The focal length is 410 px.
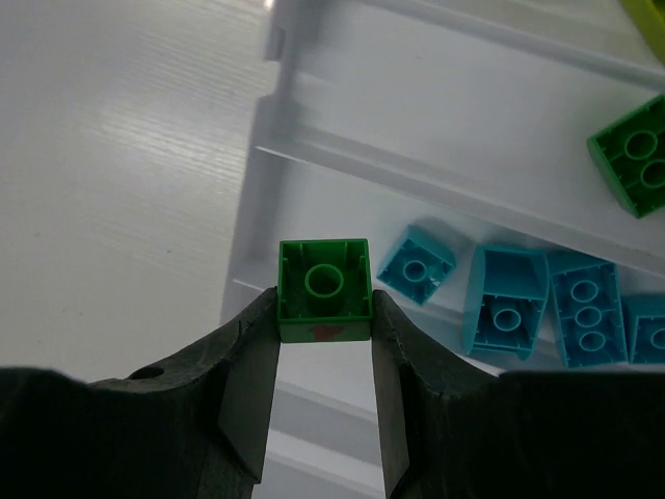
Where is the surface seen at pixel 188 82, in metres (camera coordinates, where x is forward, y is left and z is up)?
(0.233, 0.087, 0.095)

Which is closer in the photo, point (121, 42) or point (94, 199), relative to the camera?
point (121, 42)

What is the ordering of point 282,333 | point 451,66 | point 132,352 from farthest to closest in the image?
point 132,352, point 451,66, point 282,333

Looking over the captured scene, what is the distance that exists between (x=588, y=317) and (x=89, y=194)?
31.8 centimetres

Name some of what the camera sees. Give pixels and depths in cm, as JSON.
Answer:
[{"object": "green brick", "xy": [324, 290], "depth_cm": 14.6}]

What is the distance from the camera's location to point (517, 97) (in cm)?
20.2

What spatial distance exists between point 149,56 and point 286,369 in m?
0.22

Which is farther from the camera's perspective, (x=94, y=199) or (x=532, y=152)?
(x=94, y=199)

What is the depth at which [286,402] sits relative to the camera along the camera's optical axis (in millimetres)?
299

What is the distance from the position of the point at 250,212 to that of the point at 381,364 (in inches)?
6.13

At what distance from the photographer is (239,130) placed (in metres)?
0.24

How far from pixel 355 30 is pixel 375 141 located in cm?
5.6

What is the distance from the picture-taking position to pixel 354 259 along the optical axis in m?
0.15

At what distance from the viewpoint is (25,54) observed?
244mm

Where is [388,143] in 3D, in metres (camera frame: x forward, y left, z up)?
(0.222, -0.026, 0.056)

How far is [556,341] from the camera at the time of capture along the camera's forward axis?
0.779 feet

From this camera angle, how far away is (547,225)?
22.0 centimetres

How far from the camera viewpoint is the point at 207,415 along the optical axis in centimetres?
6.6
